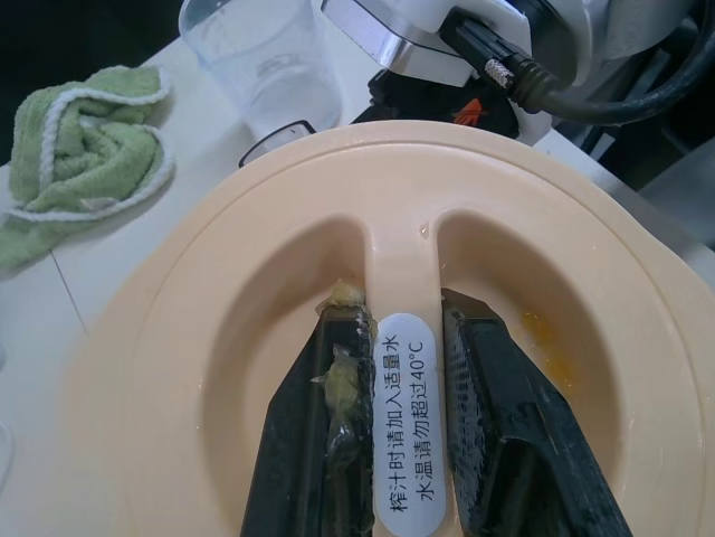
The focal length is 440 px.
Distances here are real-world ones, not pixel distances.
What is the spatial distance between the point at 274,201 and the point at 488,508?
0.248 feet

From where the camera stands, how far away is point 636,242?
9.7cm

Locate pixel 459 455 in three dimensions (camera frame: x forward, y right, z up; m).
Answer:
(0.073, 0.018, -0.031)

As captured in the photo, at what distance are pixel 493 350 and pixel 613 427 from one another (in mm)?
33

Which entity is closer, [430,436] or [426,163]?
[430,436]

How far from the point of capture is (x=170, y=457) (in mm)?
84

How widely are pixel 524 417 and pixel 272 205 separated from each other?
0.231ft

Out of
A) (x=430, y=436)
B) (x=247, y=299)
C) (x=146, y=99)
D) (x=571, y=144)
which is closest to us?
(x=430, y=436)

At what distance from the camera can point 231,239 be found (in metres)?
0.10

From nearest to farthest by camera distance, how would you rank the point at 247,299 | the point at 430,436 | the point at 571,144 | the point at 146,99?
the point at 430,436
the point at 247,299
the point at 571,144
the point at 146,99

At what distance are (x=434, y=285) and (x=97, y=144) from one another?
37.6 centimetres

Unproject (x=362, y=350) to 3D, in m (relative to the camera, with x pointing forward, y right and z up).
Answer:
(0.074, 0.001, -0.014)

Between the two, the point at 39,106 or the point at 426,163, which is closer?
the point at 426,163

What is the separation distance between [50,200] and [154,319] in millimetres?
346

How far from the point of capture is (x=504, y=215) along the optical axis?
100mm

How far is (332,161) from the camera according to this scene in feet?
0.35

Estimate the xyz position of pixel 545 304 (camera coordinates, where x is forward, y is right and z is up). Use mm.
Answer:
(100, 44, -8)

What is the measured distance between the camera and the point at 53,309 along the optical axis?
362mm

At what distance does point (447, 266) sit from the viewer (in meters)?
0.11

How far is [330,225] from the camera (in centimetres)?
10.1

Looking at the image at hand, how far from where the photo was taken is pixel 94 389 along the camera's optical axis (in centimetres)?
9.1

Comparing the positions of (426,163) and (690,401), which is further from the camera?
(426,163)

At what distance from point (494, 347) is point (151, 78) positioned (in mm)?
442
